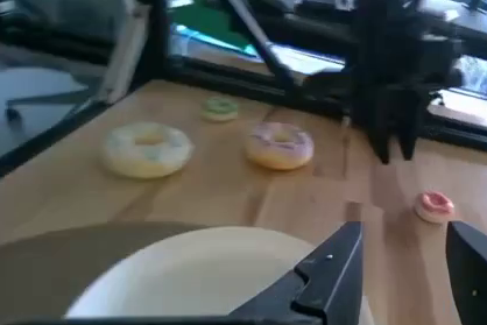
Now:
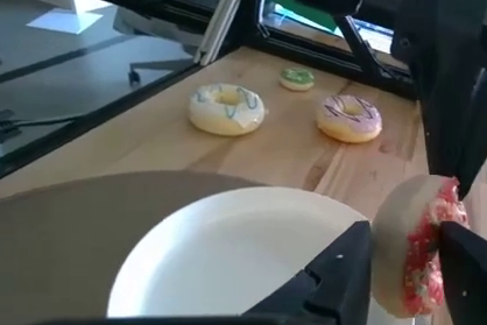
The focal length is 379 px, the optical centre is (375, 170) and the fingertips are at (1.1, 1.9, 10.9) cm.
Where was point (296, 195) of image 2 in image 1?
[240, 233]
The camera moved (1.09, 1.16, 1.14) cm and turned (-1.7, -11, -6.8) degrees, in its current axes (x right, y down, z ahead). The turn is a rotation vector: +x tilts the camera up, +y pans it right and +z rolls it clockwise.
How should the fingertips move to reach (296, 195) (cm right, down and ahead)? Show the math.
In image 1: (240, 233)
Lens distortion: small, but the point shifts too little to triangulate reliably
Depth ~ 33.4 cm
Right of the camera = (x - centre x) * depth / focal length = (296 - 375) * 33.4 / 379 = -7.0 cm
Down from the camera = (y - centre y) * depth / focal length = (195 - 170) * 33.4 / 379 = 2.2 cm
Offset = (right, down, depth) - fingertips = (-7.0, 2.2, 33.4) - (1.1, 1.9, 10.9) = (-8.1, 0.3, 22.5) cm
Would closing now pinch that exact spot? no
